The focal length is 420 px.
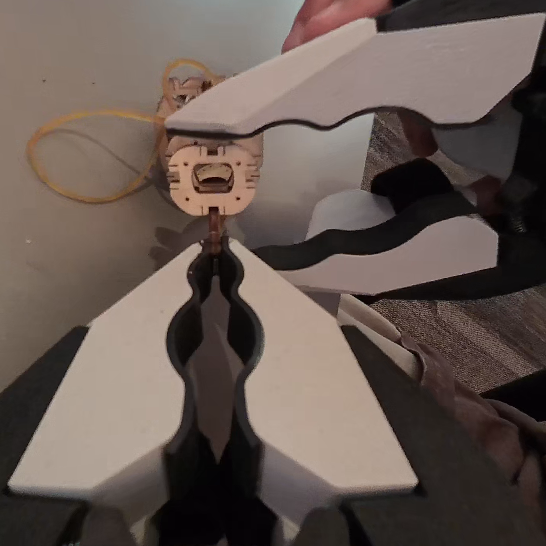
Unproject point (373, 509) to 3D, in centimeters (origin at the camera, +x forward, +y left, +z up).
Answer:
(6.2, -1.4, -3.5)

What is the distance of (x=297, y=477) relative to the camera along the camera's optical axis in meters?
0.066

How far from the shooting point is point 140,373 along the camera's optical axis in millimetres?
81

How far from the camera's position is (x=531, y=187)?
144 millimetres

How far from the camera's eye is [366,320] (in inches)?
14.15

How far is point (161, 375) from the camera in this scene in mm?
80

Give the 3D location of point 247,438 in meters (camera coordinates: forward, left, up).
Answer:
(0.071, 0.005, -0.029)

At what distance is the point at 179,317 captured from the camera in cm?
9.7

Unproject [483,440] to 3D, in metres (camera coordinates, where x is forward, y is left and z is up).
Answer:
(0.305, -0.140, -0.117)

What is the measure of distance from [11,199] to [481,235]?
164 mm

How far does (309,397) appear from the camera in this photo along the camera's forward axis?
3.13 inches

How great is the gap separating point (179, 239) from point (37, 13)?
0.125m

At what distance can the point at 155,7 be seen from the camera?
0.787 ft

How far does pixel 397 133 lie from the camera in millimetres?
1839
